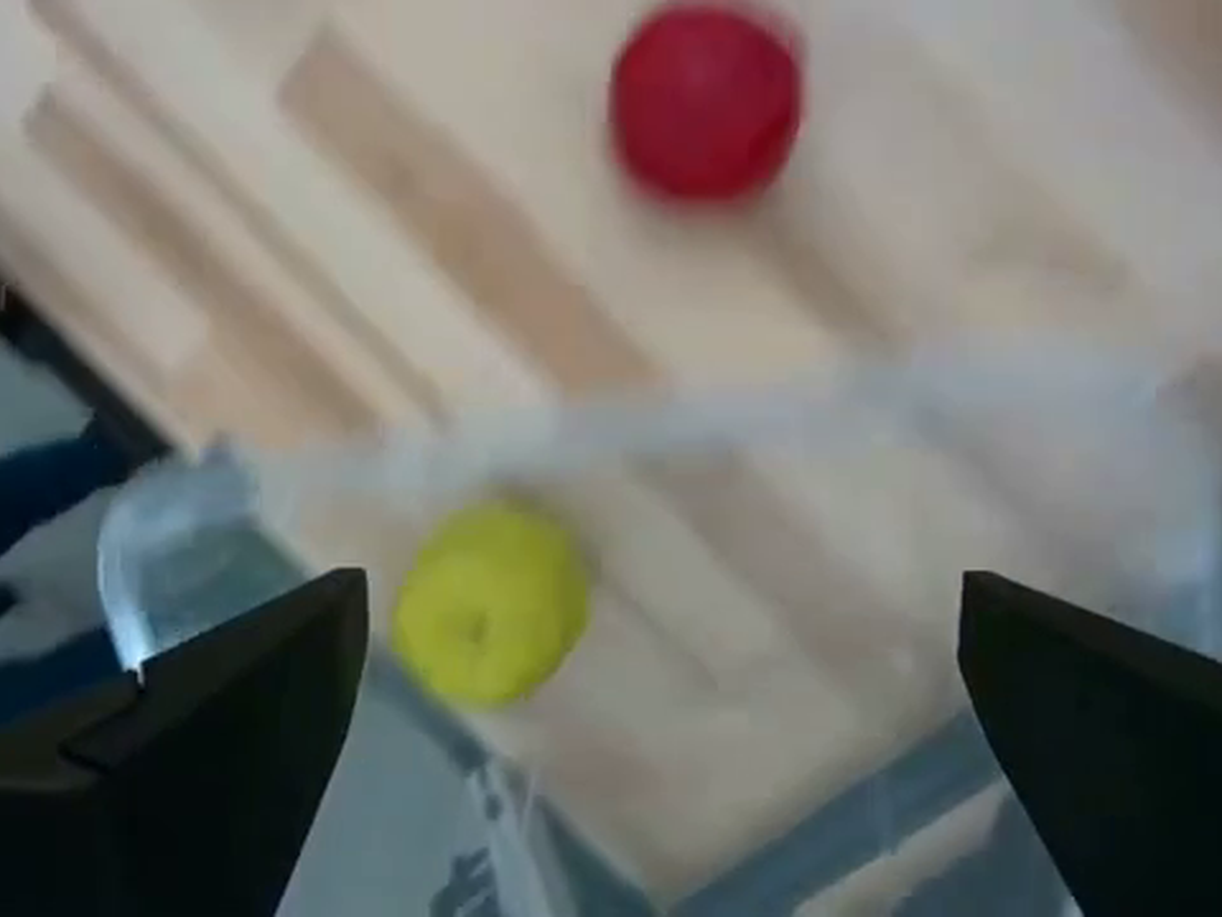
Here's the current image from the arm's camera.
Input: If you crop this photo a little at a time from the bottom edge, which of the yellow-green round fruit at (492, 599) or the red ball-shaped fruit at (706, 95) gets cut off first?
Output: The yellow-green round fruit
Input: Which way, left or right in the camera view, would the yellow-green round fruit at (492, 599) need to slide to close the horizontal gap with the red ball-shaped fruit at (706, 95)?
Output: Right
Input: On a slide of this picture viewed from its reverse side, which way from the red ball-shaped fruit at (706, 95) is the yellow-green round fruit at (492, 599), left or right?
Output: Right
